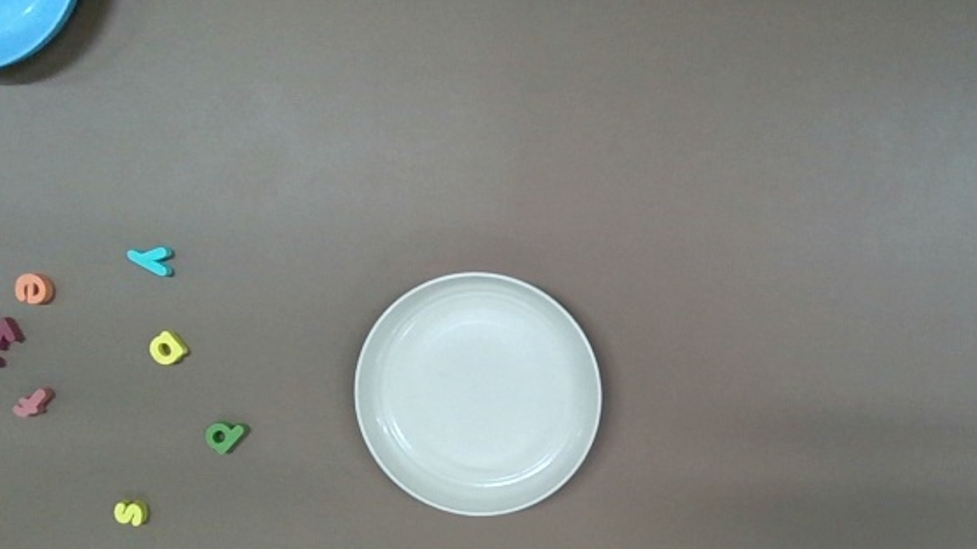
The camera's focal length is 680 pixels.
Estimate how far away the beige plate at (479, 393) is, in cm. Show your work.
True size ≈ 20.0 cm
Edges: (354, 393), (601, 393)
Apparent size = 601 - 354 = 247 px
Distance from the camera = focal length * true size / apparent size = 680 * 20.0 / 247 = 55.1 cm
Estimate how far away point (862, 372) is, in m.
0.553
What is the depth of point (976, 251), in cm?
53.7
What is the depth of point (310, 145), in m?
0.541
